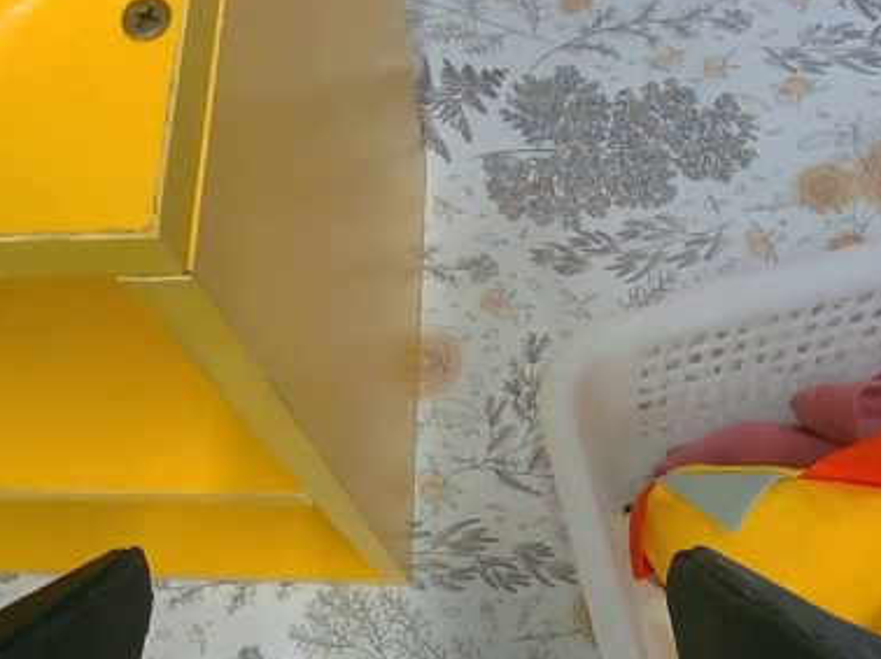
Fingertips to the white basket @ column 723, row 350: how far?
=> around 28.5 cm
